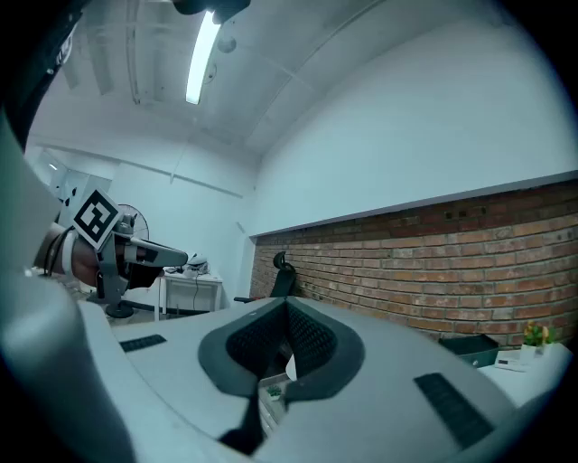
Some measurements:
How far does pixel (223, 199) lie from the point of view of this shot? A rough figure will do.
7 ft
How far does pixel (322, 276) lie from the point of view of this shot? A rough figure will do.
3 ft
How far does pixel (204, 163) lie from the point of view of this shot? A rough figure will do.
7 ft
How far does pixel (269, 191) lie from the point of view of this shot? A rough figure will do.
6 ft
How far does pixel (241, 152) lie from the point of view of this shot? A rough figure will do.
8 ft
How far does pixel (385, 313) lie from the point of view of this shot? A rough figure will do.
2 ft
Please compute the straight-line distance between pixel (237, 288) and pixel (385, 313). A rough figure will do.
7 ft
Need depth of pixel (237, 288) from the camera. A rough figure will do.
7 ft
